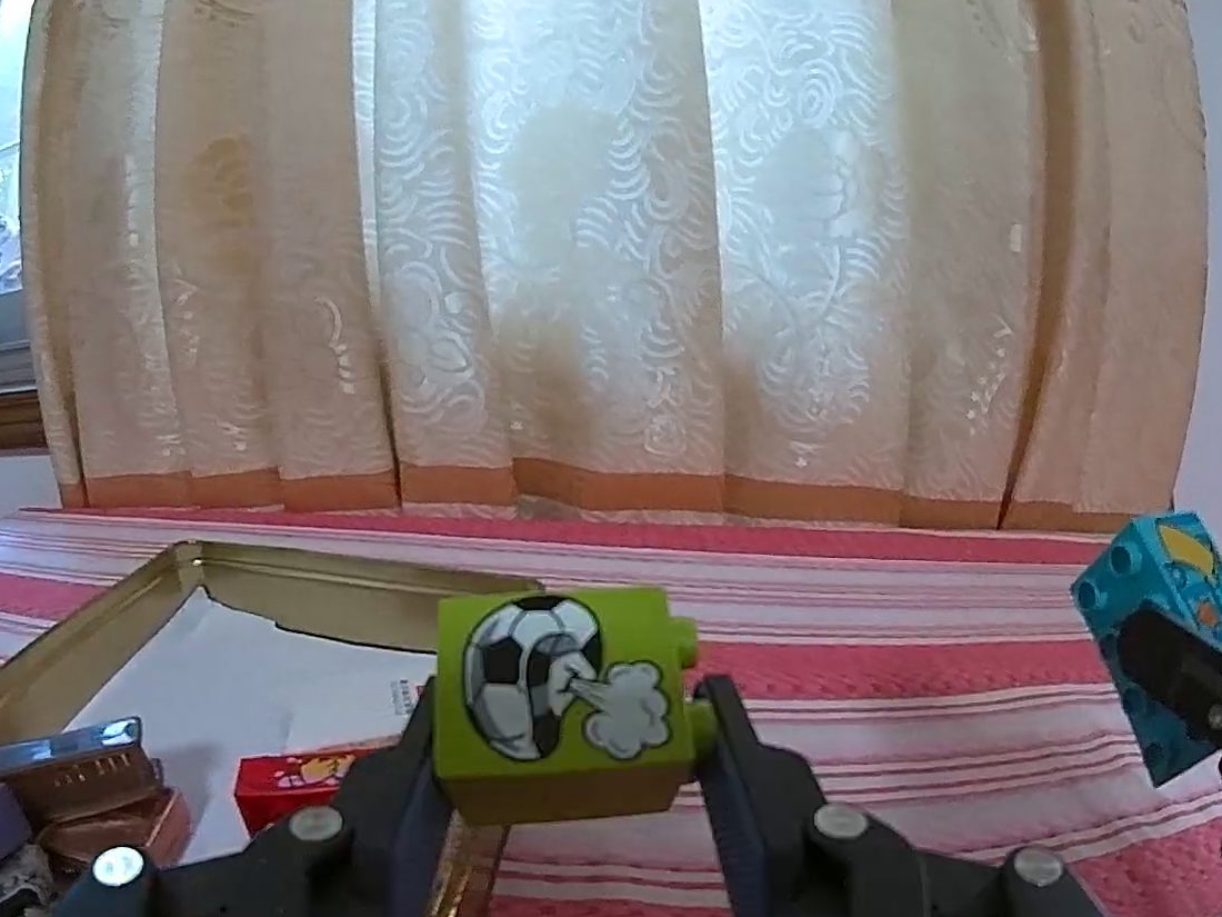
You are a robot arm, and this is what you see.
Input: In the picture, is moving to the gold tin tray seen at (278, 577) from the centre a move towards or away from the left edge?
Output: towards
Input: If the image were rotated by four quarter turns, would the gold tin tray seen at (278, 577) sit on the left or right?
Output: left
